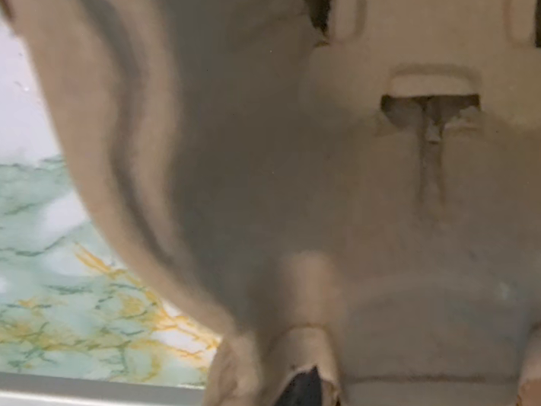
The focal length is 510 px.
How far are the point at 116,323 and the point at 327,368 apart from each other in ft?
0.421

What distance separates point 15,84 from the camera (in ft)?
0.557

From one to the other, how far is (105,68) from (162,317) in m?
0.144

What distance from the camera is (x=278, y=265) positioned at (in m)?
0.099

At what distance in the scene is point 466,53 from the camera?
9.7 cm

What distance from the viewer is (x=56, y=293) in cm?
21.0

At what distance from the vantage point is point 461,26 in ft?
0.312

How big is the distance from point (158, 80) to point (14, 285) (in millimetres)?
155

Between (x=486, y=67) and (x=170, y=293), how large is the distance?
7.0 centimetres

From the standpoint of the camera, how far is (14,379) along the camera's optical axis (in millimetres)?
238

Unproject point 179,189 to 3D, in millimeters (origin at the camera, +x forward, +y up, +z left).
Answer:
(88, 3, 13)

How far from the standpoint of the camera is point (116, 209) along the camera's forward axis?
0.288 ft

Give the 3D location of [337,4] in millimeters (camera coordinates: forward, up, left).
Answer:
(100, 37, -13)

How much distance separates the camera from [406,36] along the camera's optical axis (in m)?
0.099

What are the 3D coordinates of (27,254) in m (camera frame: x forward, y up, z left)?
(0.203, -0.013, 0.073)

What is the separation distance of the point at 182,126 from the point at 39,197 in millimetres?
121

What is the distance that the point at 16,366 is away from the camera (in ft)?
0.766
